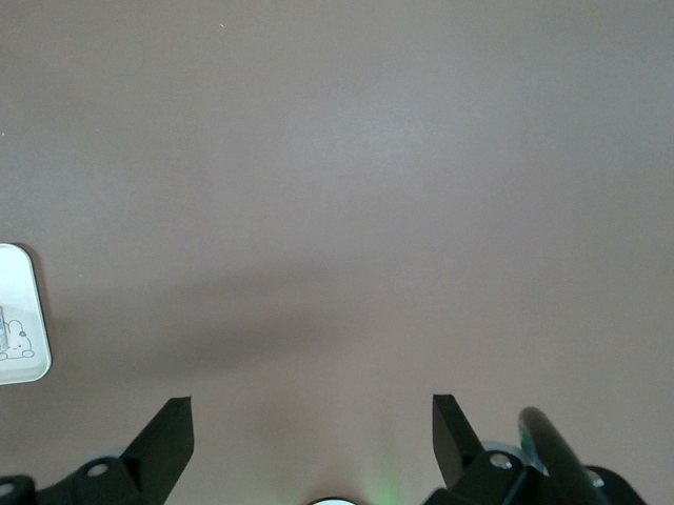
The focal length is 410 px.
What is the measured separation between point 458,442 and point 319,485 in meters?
0.673

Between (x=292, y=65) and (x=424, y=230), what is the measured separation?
316 mm

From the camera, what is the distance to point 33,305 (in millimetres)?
626

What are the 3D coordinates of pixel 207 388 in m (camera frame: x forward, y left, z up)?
(0.660, 0.214, -0.219)

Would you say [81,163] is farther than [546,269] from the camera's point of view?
No

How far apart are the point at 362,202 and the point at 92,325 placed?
468 mm

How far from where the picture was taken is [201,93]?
23.35 inches

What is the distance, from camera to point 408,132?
61.1cm

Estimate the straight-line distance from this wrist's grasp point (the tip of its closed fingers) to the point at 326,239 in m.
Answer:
0.474

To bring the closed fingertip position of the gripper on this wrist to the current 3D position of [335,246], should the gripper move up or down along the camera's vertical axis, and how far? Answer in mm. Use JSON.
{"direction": "up", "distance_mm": 71}

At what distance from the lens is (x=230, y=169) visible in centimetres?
61.1

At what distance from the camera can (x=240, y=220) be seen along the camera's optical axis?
0.622 meters

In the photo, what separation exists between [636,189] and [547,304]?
22.6 centimetres

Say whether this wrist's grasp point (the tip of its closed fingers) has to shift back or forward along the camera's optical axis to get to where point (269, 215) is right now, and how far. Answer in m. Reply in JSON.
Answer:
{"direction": "forward", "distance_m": 0.459}

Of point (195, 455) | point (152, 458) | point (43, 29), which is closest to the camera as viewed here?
point (152, 458)

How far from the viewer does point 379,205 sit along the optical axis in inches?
24.65

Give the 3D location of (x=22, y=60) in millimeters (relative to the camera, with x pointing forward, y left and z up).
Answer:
(579, 454, 278)

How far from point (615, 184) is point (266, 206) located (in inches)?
21.44

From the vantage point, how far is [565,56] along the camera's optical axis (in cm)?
60.2

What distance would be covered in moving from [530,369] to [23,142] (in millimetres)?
864

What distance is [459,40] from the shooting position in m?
0.594

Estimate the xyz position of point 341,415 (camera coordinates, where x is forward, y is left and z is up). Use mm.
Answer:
(675, -3, -267)

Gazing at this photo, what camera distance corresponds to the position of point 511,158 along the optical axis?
62.2 cm

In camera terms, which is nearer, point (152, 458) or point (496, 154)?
point (152, 458)

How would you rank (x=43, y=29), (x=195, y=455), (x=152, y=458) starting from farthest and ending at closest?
(x=195, y=455) > (x=43, y=29) > (x=152, y=458)

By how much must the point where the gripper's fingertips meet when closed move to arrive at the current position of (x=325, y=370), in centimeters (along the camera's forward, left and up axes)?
(49.8, 1.1, -13.0)
